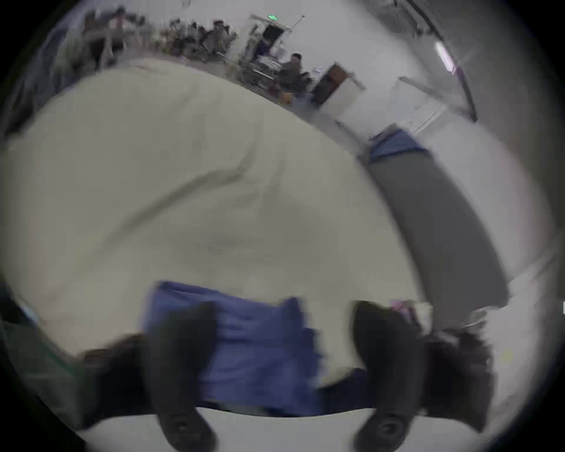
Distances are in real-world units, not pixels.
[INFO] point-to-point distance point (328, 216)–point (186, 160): 0.458 metres
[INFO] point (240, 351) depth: 0.211 metres
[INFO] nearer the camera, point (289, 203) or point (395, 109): point (289, 203)
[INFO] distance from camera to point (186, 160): 0.343 metres
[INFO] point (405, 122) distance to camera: 5.465 metres
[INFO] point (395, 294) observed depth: 0.557 metres
